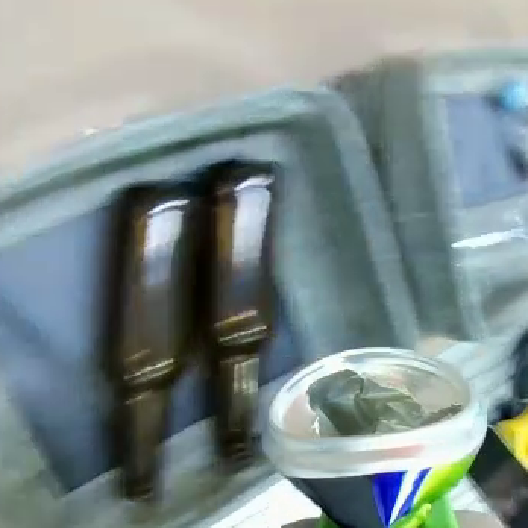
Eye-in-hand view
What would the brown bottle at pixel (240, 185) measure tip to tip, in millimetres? 201 mm
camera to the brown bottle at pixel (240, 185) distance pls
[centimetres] 33.2 cm
